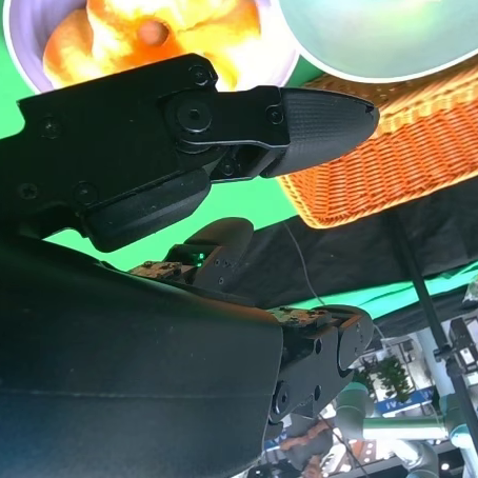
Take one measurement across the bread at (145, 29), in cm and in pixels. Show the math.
Actual size: about 12.6 cm
Edge pixels: (56, 28), (259, 31)
Size in the image = sqrt((259 - 56)^2 + (31 - 28)^2) = 203 px
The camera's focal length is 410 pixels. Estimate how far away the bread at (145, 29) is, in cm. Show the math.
Distance from the camera = focal length * actual size / size in the image = 410 * 12.6 / 203 = 25.4 cm
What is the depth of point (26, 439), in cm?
4.8
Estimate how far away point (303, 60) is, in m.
0.364
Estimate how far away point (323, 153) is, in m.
0.112
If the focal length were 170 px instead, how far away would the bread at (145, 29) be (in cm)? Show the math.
Distance from the camera = focal length * actual size / size in the image = 170 * 12.6 / 203 = 10.6 cm
